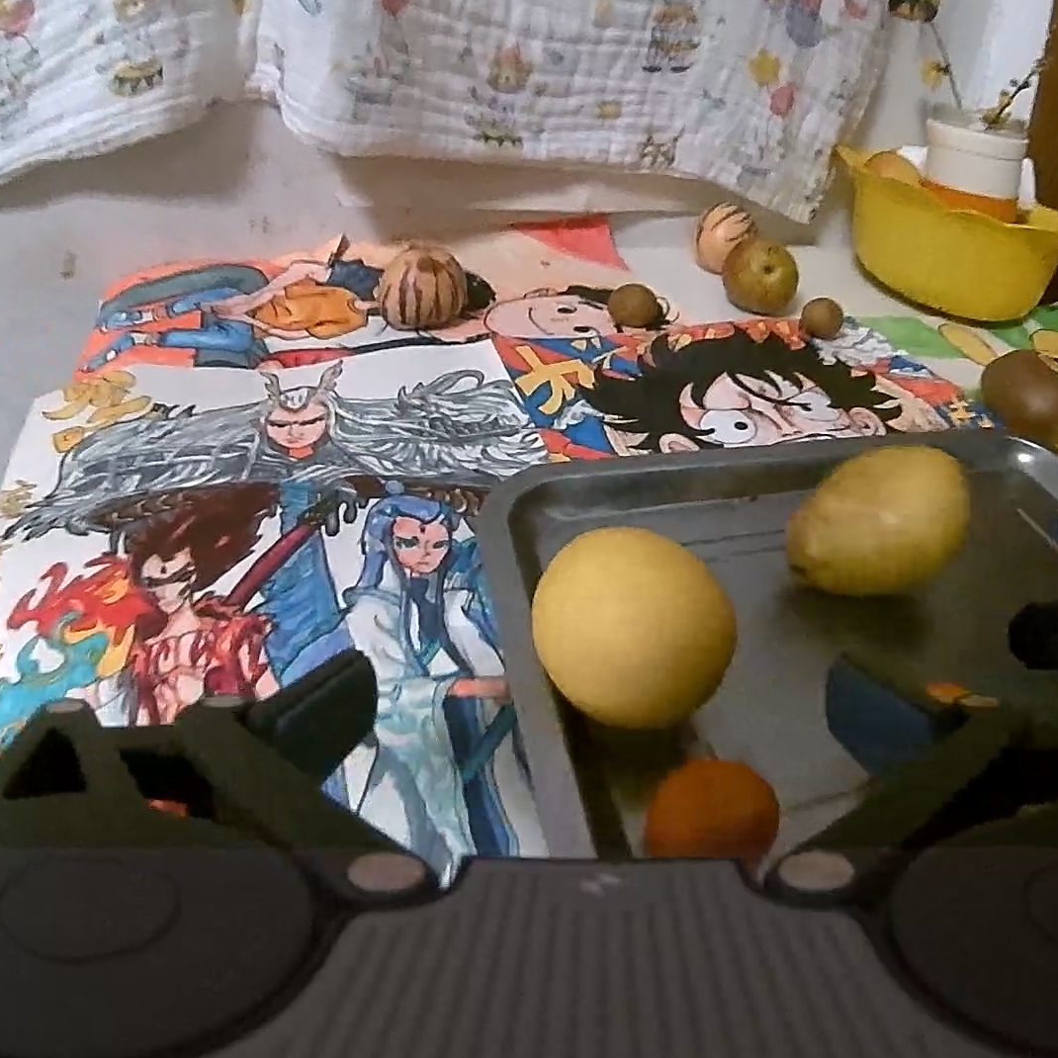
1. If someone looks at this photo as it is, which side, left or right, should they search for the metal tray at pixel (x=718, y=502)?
right
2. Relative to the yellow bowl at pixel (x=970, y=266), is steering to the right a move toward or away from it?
toward
